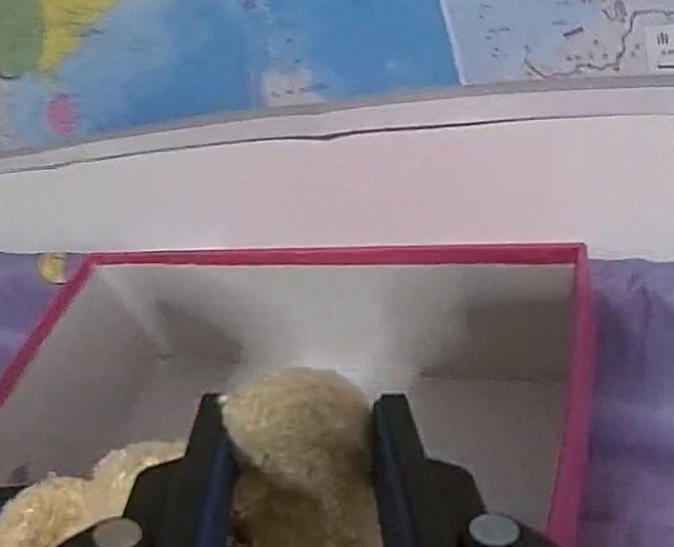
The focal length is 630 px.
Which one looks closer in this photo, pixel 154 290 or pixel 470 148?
pixel 470 148

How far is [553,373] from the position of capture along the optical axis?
0.302 metres

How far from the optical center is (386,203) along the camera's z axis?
34.6 cm

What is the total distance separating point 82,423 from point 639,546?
31.3cm

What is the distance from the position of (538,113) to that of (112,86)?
25.3 centimetres

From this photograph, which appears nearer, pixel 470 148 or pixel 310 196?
pixel 470 148

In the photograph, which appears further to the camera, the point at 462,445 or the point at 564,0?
the point at 462,445

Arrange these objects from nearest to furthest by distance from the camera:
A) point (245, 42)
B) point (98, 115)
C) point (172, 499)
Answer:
point (172, 499) → point (245, 42) → point (98, 115)

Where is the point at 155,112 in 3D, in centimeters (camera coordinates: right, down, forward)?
(-11.0, -9.8, 36.4)

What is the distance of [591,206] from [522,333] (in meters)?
0.073

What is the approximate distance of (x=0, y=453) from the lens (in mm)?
300

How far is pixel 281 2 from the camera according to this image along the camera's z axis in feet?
0.934

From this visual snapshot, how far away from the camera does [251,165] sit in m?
0.366

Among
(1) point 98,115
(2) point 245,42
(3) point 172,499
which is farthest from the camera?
(1) point 98,115

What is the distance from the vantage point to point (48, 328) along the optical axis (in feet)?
1.102

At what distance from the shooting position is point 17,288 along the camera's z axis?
51.5 cm

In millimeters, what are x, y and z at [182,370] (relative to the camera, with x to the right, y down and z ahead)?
(-101, 64, 405)

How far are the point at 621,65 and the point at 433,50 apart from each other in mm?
86

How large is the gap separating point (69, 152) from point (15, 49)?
8.6 centimetres

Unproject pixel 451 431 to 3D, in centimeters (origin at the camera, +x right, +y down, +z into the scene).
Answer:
(5.8, 8.0, 30.8)

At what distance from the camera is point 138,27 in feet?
1.066

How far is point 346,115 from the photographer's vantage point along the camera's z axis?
1.032ft
